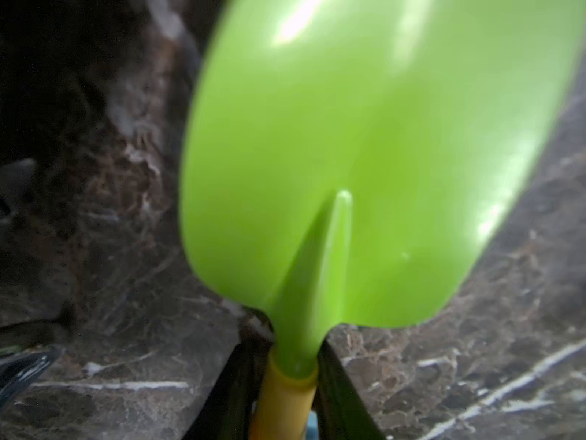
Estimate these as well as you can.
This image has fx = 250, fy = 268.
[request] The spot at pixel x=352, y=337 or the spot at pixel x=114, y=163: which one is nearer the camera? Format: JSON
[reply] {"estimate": "spot at pixel x=114, y=163"}
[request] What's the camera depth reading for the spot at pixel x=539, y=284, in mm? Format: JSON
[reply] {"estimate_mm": 78}
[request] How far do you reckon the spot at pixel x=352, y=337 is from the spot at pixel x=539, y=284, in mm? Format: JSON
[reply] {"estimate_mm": 59}
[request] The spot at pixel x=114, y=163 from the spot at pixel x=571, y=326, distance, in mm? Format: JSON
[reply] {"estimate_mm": 148}
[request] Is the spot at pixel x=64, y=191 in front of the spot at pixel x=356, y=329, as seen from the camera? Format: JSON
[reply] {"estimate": true}
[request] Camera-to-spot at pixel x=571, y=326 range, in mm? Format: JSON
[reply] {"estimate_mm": 87}
